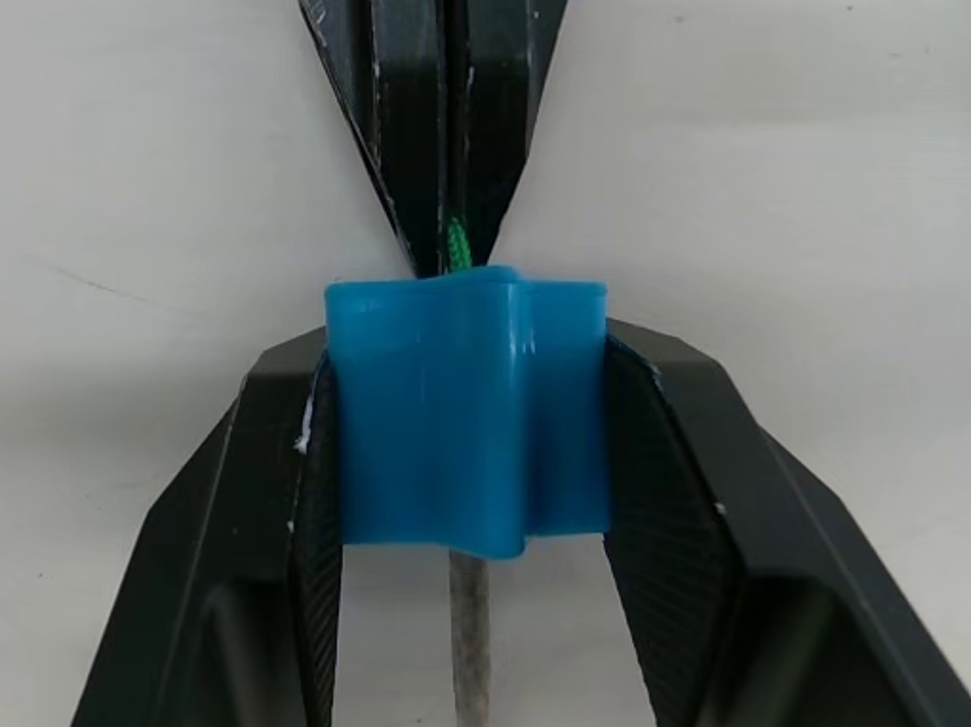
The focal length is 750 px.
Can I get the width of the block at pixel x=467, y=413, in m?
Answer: 0.028 meters
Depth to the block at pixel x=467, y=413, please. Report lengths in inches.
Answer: 3.0 inches
